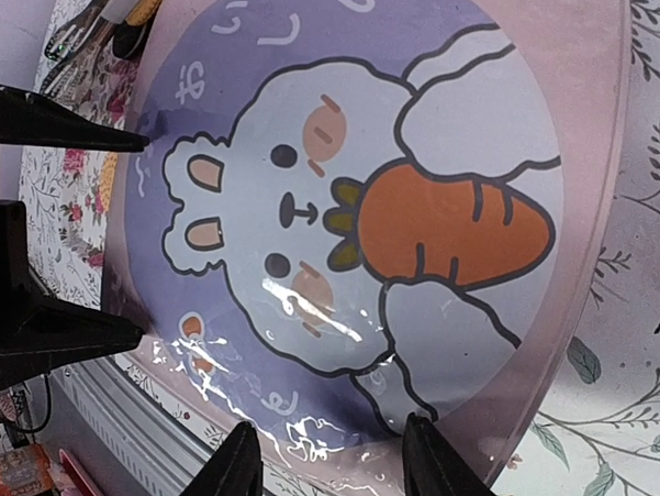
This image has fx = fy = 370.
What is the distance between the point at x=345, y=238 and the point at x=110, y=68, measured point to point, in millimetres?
~308 millimetres
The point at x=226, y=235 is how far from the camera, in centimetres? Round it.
Roughly 12 centimetres from the viewpoint.
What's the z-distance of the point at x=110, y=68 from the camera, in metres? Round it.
Roughly 0.27 metres.
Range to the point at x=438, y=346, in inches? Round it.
3 inches from the camera.
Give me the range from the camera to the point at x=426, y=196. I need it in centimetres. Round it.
Maybe 8 centimetres.
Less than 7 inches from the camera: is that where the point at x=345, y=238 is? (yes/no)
yes
